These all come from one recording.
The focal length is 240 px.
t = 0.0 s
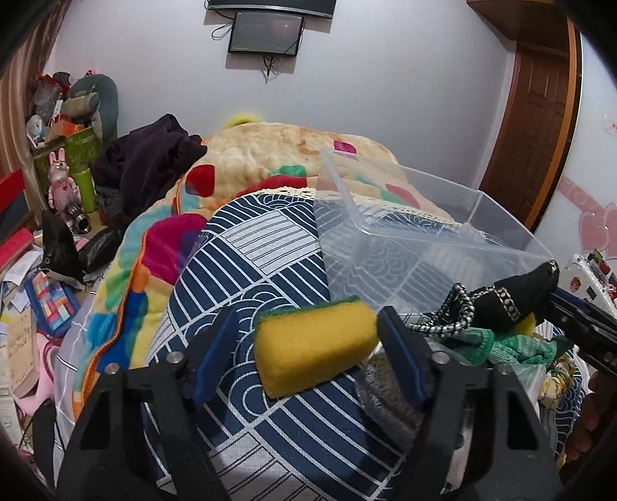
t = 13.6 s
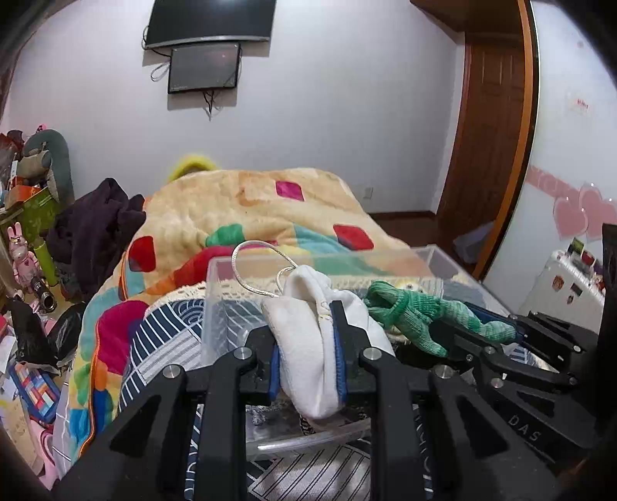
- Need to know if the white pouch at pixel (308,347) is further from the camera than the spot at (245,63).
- No.
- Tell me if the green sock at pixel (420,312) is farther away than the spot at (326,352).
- Yes.
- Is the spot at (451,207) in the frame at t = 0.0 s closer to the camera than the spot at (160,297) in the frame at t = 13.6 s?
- Yes.
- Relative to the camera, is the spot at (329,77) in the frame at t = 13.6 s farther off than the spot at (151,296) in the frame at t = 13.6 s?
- Yes.
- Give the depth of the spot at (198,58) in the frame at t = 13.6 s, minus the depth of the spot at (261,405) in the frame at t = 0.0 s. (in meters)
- 0.748 meters.
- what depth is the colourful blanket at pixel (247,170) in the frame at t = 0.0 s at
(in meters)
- Roughly 0.547 meters.
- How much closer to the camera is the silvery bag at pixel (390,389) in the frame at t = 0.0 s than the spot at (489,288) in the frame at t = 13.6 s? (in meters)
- 0.997 meters.
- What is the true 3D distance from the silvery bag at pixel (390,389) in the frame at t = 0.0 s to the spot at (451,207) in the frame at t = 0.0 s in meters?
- Roughly 0.288 meters.
